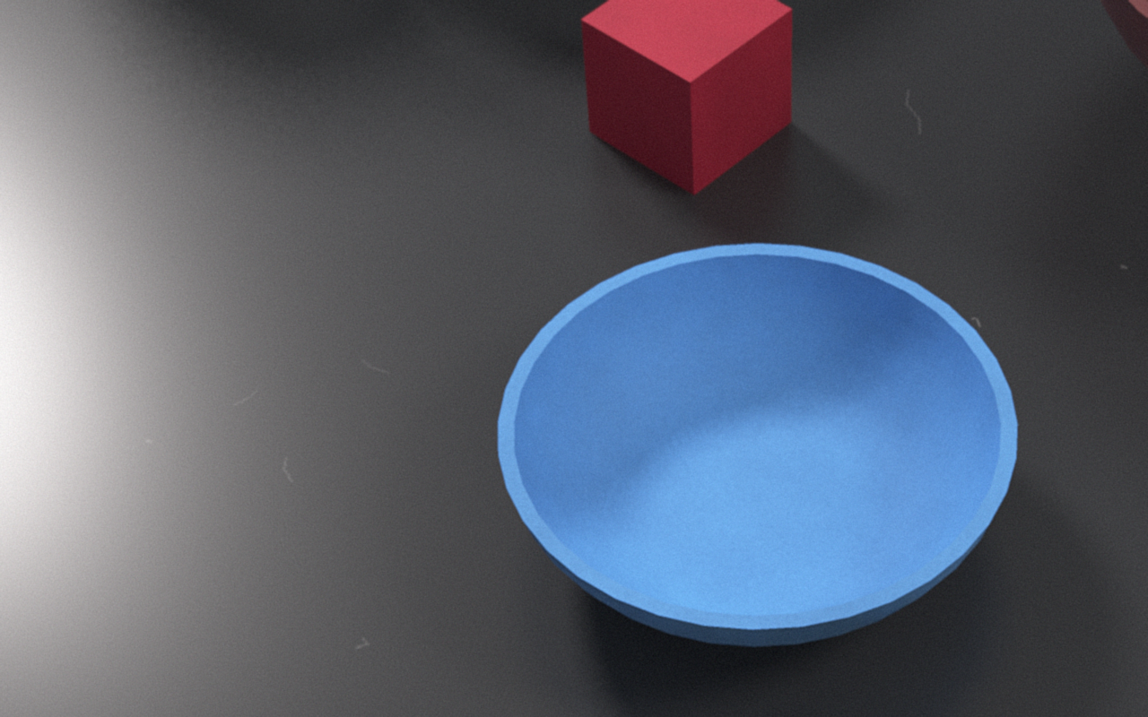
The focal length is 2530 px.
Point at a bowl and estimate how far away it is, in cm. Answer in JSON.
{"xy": [757, 443], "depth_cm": 49.4}
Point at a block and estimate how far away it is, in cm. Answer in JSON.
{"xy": [688, 82], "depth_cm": 52.8}
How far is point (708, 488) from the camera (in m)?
0.487
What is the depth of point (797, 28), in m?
0.588
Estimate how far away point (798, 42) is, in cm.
58.4
